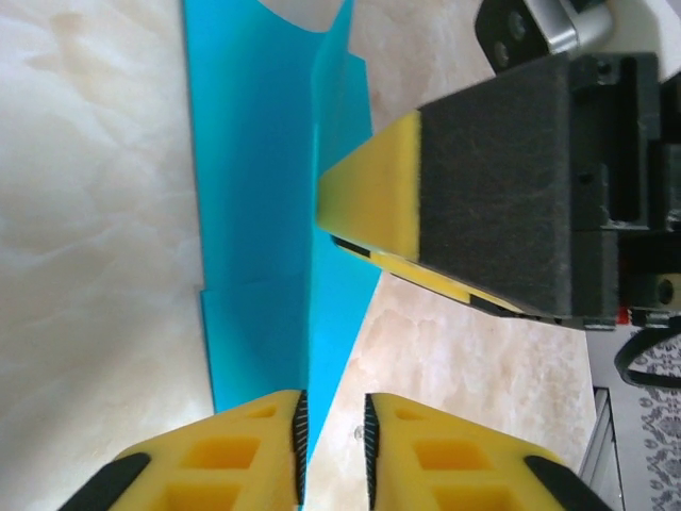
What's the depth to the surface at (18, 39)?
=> Roughly 9.6 centimeters
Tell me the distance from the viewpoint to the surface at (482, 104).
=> Roughly 9.2 centimeters
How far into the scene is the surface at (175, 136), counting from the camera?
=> Roughly 12.3 centimeters
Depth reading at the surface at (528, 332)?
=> Roughly 35.0 centimeters
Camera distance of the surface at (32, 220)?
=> Roughly 9.5 centimeters
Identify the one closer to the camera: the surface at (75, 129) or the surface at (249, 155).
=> The surface at (75, 129)
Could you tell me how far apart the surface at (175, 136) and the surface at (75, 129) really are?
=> Roughly 2.7 centimeters
